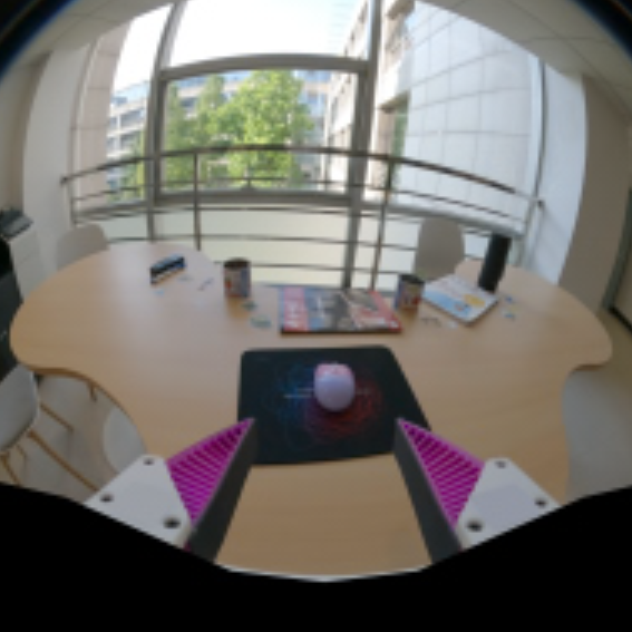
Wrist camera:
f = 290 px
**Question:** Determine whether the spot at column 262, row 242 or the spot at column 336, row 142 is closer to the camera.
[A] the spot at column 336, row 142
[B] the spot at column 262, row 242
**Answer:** A

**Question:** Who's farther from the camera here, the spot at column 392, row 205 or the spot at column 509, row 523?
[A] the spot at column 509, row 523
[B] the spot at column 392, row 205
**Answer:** B

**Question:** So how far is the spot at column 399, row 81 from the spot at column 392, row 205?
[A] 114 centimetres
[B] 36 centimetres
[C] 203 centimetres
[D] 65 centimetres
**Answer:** A

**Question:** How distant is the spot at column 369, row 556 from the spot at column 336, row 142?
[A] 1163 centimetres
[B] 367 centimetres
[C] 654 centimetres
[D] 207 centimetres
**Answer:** D

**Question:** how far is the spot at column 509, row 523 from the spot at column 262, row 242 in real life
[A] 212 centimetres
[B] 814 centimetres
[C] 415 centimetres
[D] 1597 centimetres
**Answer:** A

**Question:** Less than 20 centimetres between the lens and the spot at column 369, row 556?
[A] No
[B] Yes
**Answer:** A

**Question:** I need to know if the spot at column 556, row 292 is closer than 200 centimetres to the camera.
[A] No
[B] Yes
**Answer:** B

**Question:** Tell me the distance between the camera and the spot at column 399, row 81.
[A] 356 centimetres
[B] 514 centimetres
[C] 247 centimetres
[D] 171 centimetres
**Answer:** D

